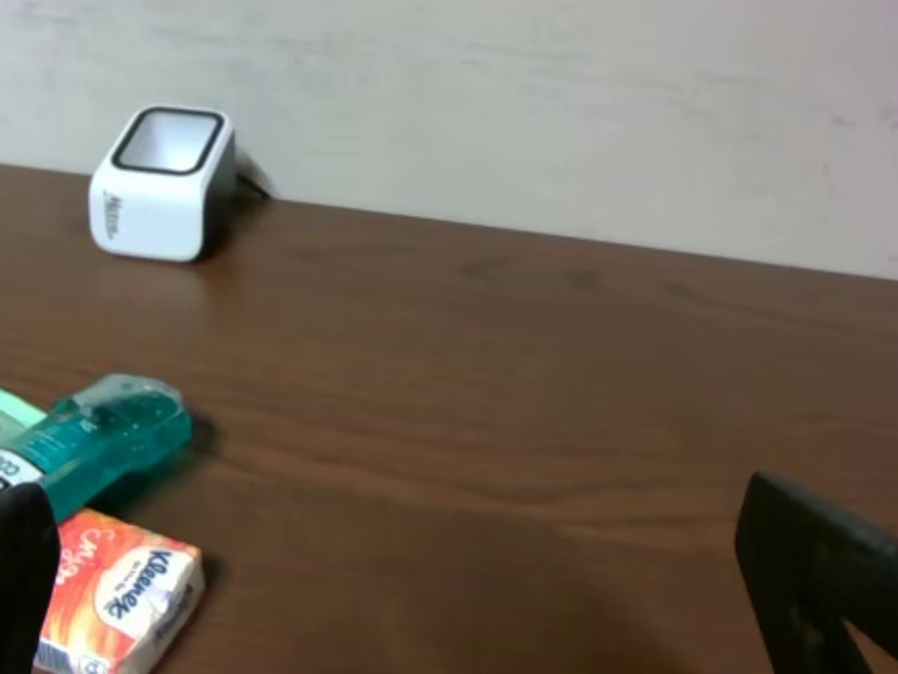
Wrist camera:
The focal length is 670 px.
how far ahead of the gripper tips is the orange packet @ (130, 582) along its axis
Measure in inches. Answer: I'd say 4.1 in.
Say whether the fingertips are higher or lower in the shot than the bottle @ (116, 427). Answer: The fingertips are lower in the shot.
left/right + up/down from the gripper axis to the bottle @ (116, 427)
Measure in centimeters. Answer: Aligning the claw with the bottle @ (116, 427) in the gripper's frame takes 11.9 cm left and 10.0 cm down.
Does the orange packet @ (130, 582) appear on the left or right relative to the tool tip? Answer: Left, judging by the image.
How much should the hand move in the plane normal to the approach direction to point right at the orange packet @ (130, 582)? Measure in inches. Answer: Move the gripper 3.7 in left and 4.8 in down.
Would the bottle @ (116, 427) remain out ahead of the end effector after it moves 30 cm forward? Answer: Nope
